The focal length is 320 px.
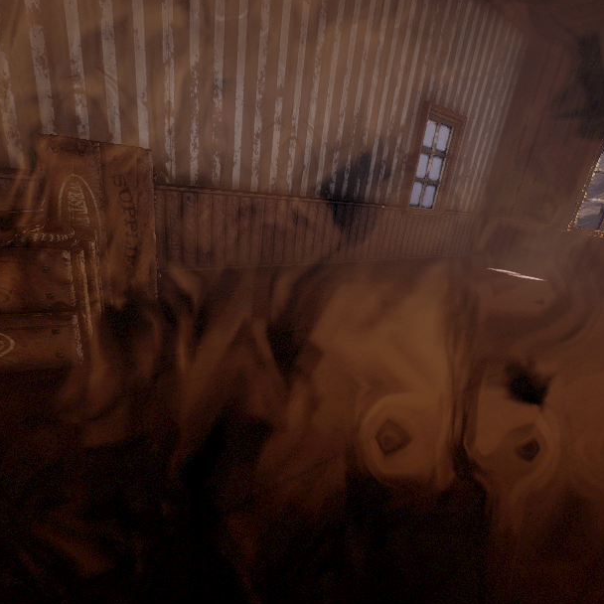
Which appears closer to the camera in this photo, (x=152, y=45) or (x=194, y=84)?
(x=152, y=45)

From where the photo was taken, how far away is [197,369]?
1.73 metres

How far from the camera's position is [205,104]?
295cm

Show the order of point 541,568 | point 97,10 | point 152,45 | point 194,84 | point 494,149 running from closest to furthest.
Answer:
point 541,568 < point 97,10 < point 152,45 < point 194,84 < point 494,149

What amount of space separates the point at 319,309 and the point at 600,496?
1950mm

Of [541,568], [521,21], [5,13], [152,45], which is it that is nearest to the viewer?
[541,568]

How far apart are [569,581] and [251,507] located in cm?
97

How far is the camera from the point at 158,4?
8.22ft

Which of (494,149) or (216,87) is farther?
(494,149)

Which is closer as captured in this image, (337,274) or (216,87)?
(216,87)

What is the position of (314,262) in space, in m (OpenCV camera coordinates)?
(0.17, -0.54, 4.34)

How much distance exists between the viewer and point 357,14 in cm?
349

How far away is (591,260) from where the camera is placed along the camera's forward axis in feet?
16.7

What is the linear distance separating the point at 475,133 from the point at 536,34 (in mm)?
1810

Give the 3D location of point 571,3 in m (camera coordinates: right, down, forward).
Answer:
(3.98, -4.41, 4.69)

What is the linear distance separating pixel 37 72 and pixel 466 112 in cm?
557

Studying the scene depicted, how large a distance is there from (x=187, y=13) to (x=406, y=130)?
3.10 meters

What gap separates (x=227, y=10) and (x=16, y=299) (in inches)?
118

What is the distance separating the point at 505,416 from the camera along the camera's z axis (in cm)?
166

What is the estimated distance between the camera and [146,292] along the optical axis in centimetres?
234

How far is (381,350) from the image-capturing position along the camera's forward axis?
2.20 meters

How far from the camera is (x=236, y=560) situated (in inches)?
35.3

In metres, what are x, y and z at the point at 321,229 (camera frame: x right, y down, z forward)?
(0.25, -0.96, 4.21)
